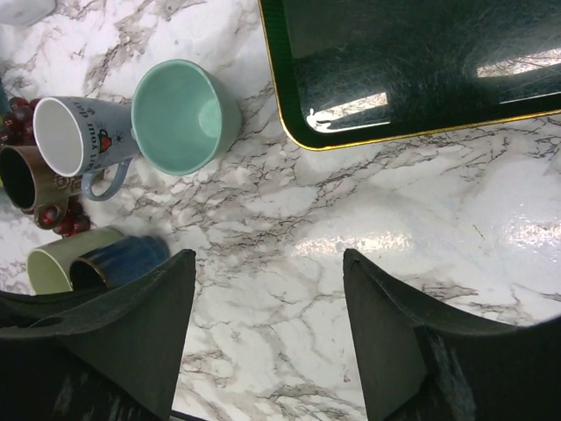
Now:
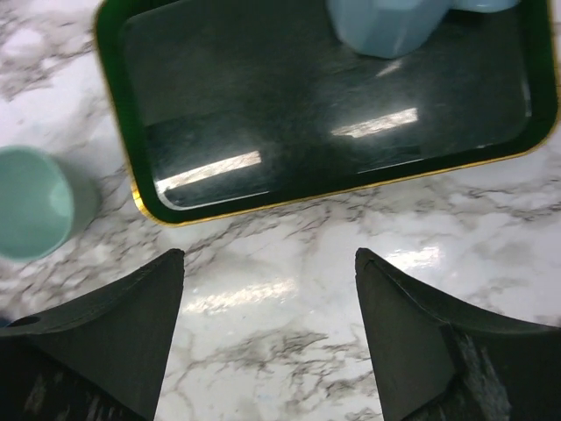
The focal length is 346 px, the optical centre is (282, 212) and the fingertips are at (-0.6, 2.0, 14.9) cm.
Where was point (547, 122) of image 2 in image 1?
out of view
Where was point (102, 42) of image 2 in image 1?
out of view
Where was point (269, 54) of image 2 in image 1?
out of view
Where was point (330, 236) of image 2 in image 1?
[503, 174]
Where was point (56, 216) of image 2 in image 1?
[204, 135]
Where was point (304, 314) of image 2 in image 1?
[452, 263]
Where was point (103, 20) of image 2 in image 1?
out of view
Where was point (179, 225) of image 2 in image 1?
[321, 150]
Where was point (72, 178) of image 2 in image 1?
[221, 97]
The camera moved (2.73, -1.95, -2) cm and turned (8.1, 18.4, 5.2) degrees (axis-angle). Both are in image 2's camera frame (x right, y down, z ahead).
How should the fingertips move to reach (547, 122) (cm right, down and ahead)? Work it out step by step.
Same point in image 1: out of view, so can't triangulate
Depth by eye ≈ 23.3 cm
Right of the camera ≈ 18.1 cm
Down from the camera ≈ -6.2 cm
Offset = (right, down, depth) - fingertips = (18.1, -6.2, 23.3) - (-0.6, 2.0, 14.9) = (18.7, -8.2, 8.4) cm
Would closing now pinch that exact spot? no
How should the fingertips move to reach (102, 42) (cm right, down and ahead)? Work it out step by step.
Same point in image 1: out of view, so can't triangulate
Depth by eye ≈ 26.7 cm
Right of the camera ≈ -14.2 cm
Down from the camera ≈ -13.3 cm
Offset = (right, down, depth) - fingertips = (-14.2, -13.3, 26.7) - (-0.6, 2.0, 14.9) = (-13.6, -15.3, 11.8) cm
Would closing now pinch that exact spot? no
